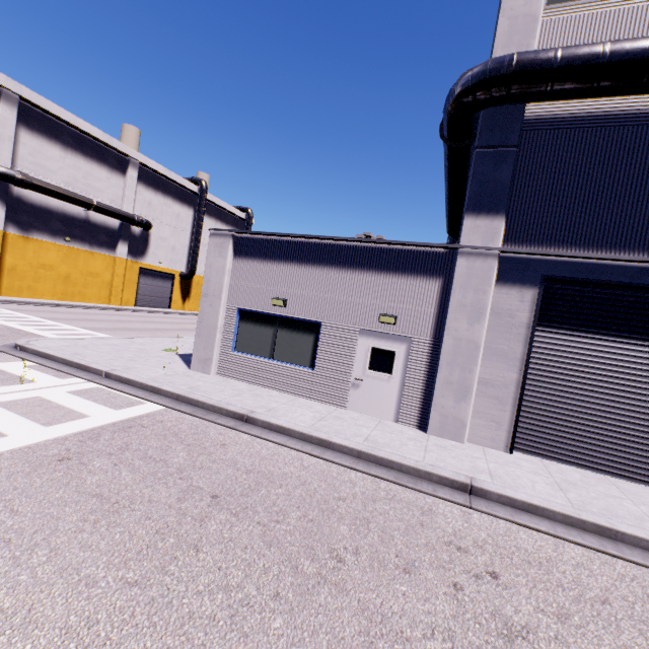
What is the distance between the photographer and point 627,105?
7312 millimetres

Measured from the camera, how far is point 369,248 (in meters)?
9.36

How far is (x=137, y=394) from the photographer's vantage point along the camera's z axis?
8.57 meters

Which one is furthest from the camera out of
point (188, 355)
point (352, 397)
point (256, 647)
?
point (188, 355)

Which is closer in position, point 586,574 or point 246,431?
point 586,574

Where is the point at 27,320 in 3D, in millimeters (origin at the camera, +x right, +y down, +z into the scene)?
(-16110, -193, 17625)

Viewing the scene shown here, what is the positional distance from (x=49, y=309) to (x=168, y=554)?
2753 cm

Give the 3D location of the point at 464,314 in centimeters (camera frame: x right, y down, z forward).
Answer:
(356, -24, 823)

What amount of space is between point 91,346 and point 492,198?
14546 mm

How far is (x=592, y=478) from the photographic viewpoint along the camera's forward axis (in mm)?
7266

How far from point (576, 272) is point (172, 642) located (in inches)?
374

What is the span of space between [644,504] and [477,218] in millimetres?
6883

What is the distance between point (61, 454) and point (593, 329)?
11.1 m

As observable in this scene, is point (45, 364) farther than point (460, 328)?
Yes

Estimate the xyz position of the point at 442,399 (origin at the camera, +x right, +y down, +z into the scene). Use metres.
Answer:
(3.05, 1.92, 8.38)

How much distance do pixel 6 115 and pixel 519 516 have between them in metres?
37.0

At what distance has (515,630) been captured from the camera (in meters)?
3.42

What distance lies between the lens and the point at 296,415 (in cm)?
834

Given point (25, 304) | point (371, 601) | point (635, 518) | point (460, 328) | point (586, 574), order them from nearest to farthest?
1. point (371, 601)
2. point (586, 574)
3. point (635, 518)
4. point (460, 328)
5. point (25, 304)

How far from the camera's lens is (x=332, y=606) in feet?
11.0

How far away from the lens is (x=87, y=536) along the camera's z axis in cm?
376

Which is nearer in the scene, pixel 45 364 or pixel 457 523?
pixel 457 523

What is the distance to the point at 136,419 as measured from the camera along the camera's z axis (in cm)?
719
